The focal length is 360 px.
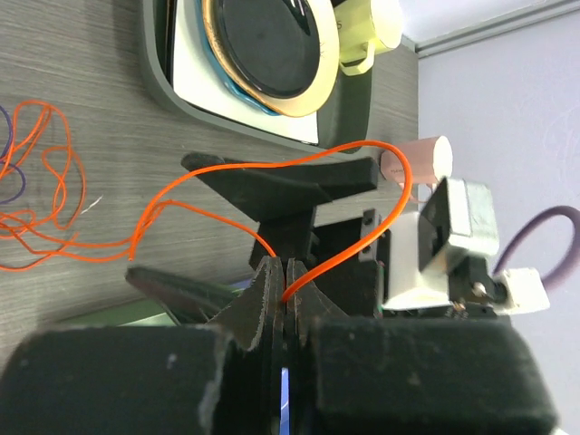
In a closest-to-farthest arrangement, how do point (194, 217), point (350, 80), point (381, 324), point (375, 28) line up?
point (381, 324)
point (194, 217)
point (375, 28)
point (350, 80)

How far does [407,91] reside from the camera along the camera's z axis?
75.7 cm

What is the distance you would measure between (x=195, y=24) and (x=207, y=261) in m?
0.255

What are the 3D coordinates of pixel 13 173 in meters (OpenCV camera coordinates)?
(-0.225, -0.037, 0.285)

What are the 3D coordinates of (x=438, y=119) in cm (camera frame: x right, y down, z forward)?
(33.8, -23.0, 81.2)

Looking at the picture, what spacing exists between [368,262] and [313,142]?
0.304 meters

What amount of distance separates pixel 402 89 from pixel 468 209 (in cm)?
64.8

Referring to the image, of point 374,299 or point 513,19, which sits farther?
point 513,19

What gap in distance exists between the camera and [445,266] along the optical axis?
0.588ft

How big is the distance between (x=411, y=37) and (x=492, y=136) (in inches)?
11.03

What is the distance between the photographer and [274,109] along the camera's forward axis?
1.305 feet

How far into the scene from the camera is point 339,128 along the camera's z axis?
0.563m

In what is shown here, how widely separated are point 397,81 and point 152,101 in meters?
0.534

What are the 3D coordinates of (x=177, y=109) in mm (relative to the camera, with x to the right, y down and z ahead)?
(-106, -103, 331)

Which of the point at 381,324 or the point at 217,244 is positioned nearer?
the point at 381,324

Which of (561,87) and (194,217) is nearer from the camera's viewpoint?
(194,217)

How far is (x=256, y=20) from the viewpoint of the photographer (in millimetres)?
390

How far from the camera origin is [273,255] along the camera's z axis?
244 mm

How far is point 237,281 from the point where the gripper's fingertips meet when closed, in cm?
31.2

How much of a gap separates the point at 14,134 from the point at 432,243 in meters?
0.325

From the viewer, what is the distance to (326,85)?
17.95 inches

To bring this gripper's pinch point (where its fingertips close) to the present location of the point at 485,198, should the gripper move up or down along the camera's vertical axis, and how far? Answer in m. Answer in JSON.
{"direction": "up", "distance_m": 0.029}

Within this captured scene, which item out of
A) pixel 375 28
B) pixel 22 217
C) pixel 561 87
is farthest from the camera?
pixel 561 87

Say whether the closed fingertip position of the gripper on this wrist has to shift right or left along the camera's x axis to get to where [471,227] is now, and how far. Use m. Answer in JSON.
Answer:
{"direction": "right", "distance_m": 0.089}

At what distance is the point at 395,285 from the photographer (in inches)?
7.80

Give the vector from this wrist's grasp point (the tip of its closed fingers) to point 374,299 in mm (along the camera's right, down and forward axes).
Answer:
(47, 23, 36)

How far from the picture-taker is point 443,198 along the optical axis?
182mm
